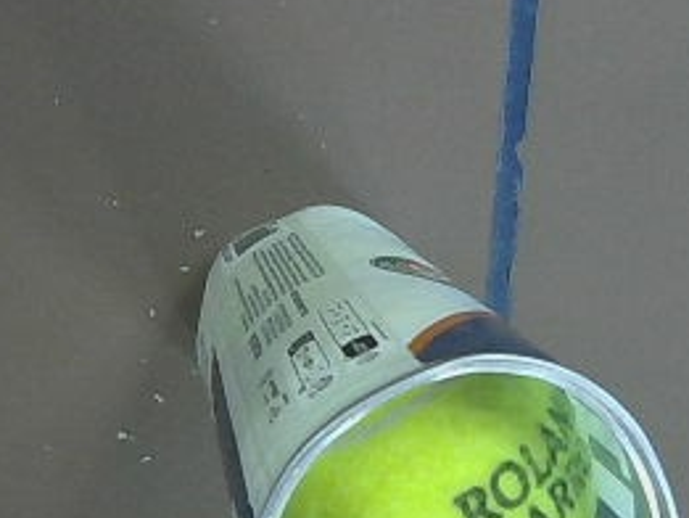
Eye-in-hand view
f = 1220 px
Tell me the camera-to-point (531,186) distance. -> Roughly 425 millimeters.
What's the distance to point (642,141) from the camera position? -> I'd say 429 millimeters.
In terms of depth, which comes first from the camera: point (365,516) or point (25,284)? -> That would be point (365,516).
